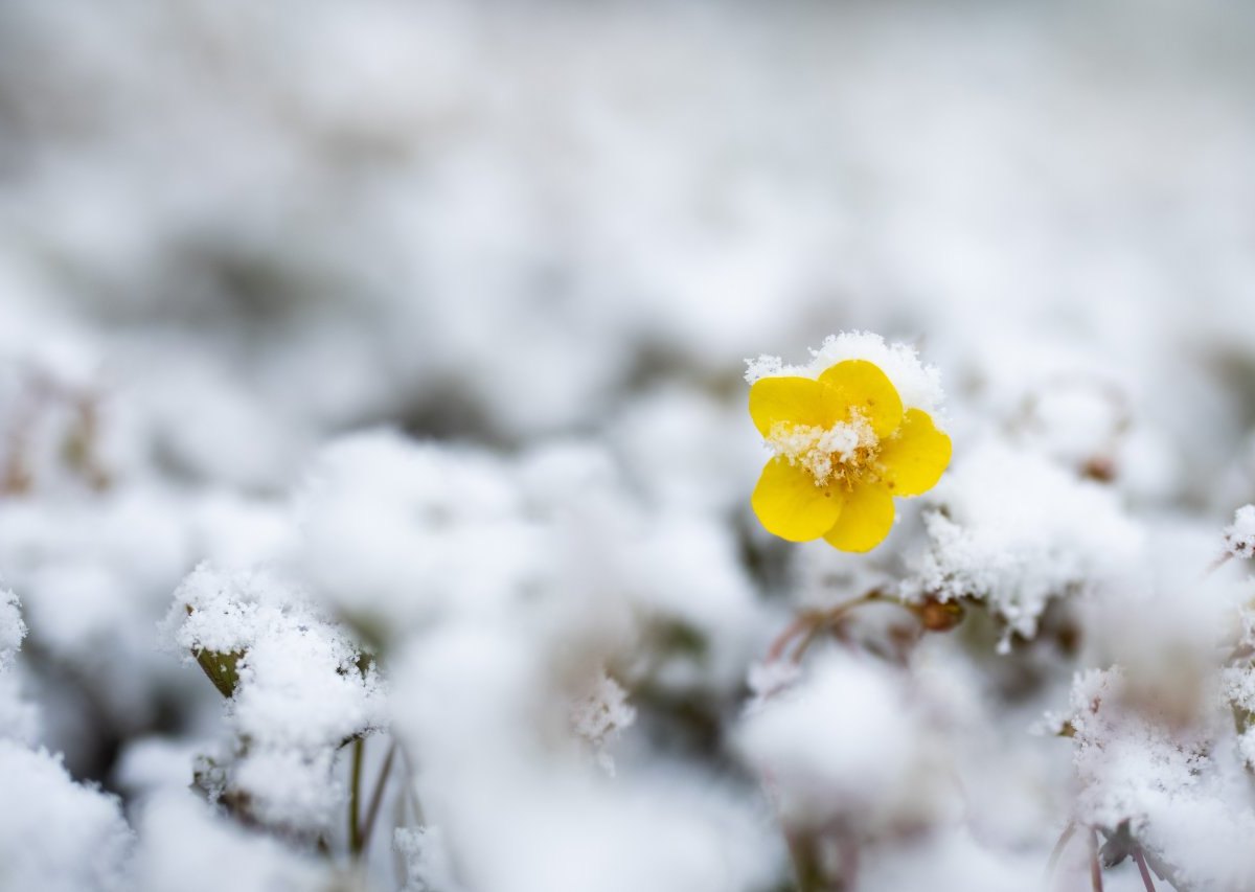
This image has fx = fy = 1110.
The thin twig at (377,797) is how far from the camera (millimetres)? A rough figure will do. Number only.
113

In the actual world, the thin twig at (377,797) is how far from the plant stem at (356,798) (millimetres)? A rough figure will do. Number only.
3

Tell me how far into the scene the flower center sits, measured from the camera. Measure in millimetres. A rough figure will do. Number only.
110

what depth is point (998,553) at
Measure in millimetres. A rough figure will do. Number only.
119

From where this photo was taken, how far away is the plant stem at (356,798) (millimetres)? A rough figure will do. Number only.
111

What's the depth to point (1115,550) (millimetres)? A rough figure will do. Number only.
124

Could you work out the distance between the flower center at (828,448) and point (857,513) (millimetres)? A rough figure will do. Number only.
7

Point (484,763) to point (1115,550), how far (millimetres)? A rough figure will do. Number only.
74

